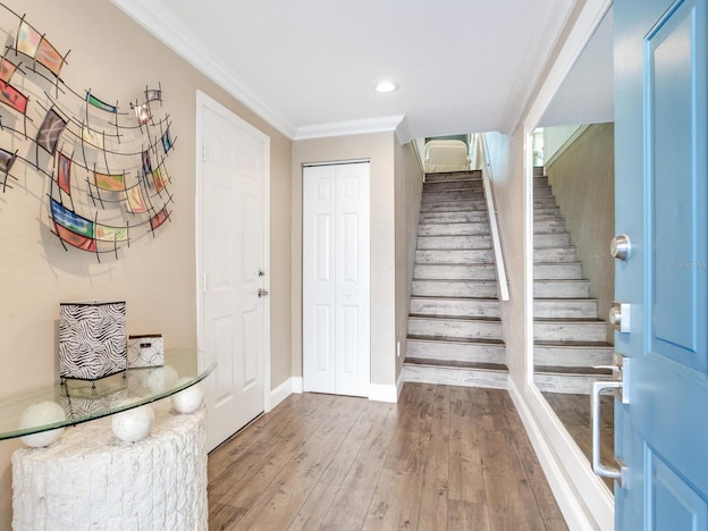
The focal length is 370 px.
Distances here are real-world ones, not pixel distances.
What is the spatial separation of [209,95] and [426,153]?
6.02m

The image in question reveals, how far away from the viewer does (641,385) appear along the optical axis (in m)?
0.83

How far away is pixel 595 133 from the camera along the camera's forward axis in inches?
79.8

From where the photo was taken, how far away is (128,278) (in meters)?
1.62

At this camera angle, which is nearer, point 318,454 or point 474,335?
point 318,454

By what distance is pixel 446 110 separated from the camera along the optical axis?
2880 millimetres

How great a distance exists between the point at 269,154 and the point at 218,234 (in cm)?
94

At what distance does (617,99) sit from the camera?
3.15 ft

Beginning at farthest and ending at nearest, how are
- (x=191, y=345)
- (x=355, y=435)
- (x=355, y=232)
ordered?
(x=355, y=232) > (x=355, y=435) > (x=191, y=345)

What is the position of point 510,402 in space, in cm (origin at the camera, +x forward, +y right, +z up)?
(304, 129, -113)

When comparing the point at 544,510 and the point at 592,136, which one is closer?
the point at 544,510

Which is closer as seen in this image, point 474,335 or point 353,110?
point 353,110

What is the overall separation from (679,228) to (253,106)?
258cm

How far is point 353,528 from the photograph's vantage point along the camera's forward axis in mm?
1621

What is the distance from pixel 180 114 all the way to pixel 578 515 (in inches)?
105

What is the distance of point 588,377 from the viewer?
202 centimetres

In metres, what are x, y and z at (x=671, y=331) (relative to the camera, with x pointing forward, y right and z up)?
(0.72, 0.62, -0.13)

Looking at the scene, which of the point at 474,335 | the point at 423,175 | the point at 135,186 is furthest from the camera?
the point at 423,175

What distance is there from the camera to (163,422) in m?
1.24

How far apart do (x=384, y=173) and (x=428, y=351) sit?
1.83 meters

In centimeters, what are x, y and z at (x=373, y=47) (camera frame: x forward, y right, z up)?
(200, 11, 119)

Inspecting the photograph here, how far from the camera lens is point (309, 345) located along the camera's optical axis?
10.9 feet

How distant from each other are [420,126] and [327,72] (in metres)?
1.25
